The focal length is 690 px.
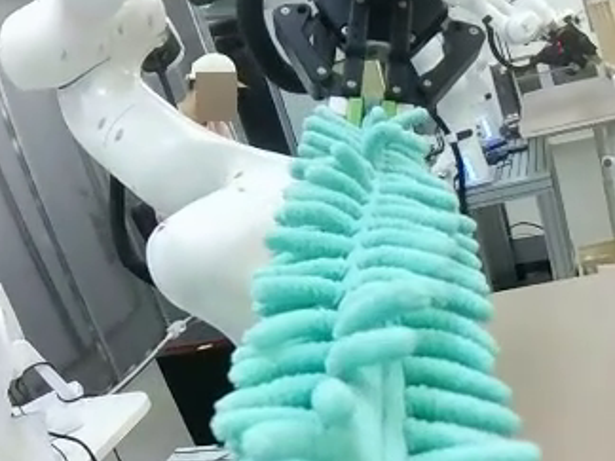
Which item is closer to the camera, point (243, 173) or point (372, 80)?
point (372, 80)

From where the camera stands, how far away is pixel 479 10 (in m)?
2.021

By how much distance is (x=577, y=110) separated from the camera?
2037 mm

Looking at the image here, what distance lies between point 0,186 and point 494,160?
2.681 m

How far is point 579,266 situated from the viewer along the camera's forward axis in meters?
2.812

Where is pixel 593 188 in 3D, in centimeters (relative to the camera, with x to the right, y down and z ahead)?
(168.7, -28.0, 381.6)

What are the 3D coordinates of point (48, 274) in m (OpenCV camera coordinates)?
(-1.516, 0.227, 3.798)

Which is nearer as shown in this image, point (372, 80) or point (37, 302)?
point (372, 80)

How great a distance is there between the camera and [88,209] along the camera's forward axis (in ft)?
13.876

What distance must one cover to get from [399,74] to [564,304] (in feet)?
1.661

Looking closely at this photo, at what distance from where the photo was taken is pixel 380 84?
392mm

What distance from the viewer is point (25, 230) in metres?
3.699

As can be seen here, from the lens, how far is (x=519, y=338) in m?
0.745

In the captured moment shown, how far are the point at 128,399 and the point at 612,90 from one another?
77.70 inches

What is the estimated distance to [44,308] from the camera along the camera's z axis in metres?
3.719

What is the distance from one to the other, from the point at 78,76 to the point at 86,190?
3.672 meters

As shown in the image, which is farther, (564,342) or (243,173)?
(243,173)
